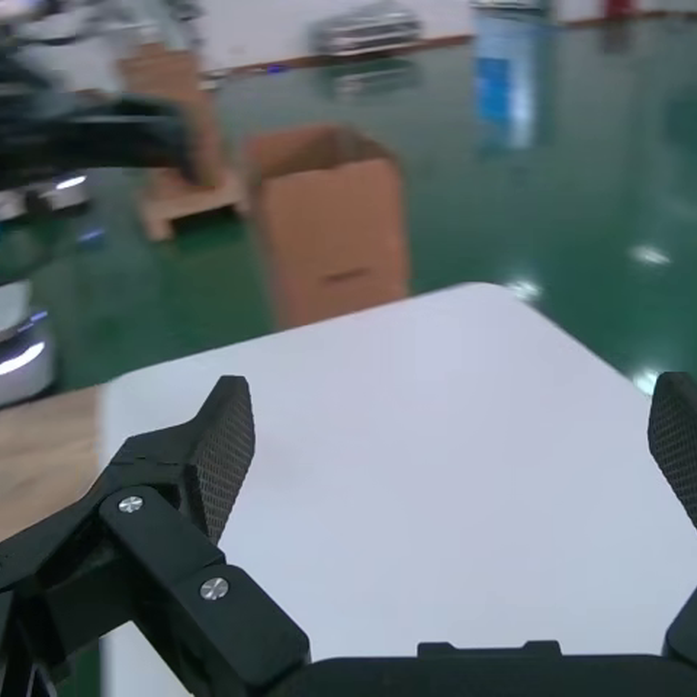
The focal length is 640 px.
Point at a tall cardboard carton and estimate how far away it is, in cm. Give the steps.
Location: (330, 218)
Edges: (255, 234), (404, 209)
Apparent size = √((404 - 255)² + (234 - 209)²) = 151 px
Real size ≈ 29.9 cm
Distance from the camera = focal length · real size / apparent size = 640 · 29.9 / 151 = 126.7 cm
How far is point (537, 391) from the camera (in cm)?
73.3
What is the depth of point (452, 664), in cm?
6.7
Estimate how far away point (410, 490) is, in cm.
63.1
